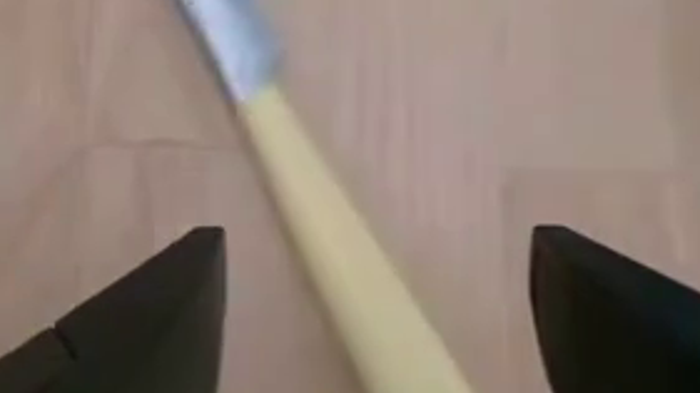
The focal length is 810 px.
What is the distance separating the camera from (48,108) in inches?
6.30

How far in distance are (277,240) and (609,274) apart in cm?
8.9

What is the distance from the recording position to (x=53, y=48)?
0.531ft

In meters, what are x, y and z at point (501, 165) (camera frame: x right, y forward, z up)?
(0.034, 0.184, 0.007)

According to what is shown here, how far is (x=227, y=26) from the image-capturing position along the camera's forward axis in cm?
17.0

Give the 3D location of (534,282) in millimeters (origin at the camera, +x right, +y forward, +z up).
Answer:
(24, 110, -11)

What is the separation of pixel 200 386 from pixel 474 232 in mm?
100

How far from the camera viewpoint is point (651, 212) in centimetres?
19.2

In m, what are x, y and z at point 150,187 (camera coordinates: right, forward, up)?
(-0.041, 0.164, 0.002)

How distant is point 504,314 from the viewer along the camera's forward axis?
18.0 centimetres

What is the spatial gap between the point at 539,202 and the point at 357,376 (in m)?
0.057

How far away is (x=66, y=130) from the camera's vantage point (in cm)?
16.0

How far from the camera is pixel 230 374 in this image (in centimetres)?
16.3

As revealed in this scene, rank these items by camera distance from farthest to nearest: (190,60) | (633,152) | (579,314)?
(633,152)
(190,60)
(579,314)

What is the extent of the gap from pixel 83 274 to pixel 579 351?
10.1cm

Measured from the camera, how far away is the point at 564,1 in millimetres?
194

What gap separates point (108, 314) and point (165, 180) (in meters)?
0.090

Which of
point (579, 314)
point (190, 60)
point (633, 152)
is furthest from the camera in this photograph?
point (633, 152)

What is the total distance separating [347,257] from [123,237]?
46 mm

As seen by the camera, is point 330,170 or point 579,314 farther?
point 330,170

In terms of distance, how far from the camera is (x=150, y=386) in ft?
0.234

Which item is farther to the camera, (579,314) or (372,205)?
(372,205)
